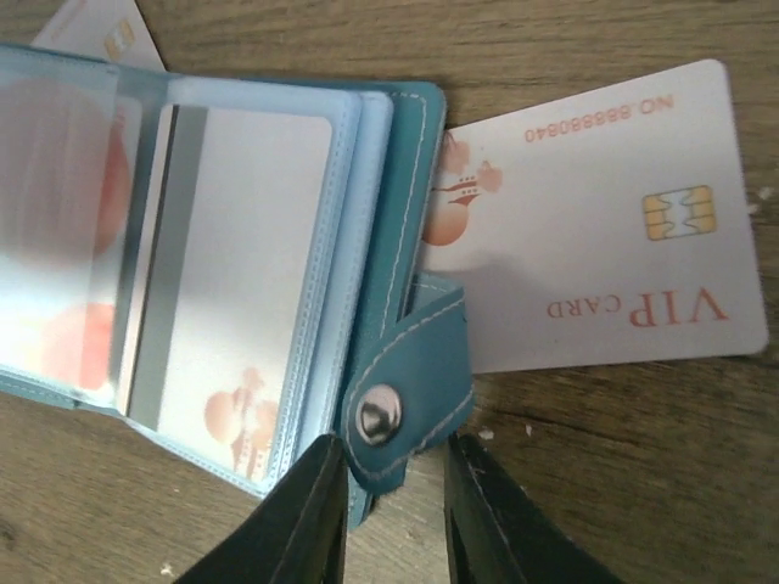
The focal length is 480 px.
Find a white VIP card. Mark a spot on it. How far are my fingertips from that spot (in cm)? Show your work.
Where the fingertips would meet: at (395, 463), depth ≈ 9.5 cm
White VIP card: at (588, 222), depth ≈ 9.5 cm
Ahead = object depth - fingertip depth = 9.5 - 9.5 = 0.0 cm
Right of the fingertips ≈ 3.9 cm
Down from the fingertips ≈ -4.8 cm
Distance = sqrt(ahead^2 + right^2 + down^2) = sqrt(0.0^2 + 3.9^2 + (-4.8)^2) = 6.2 cm
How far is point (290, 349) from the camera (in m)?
0.108
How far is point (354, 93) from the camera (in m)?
0.103
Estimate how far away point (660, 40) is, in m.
0.090
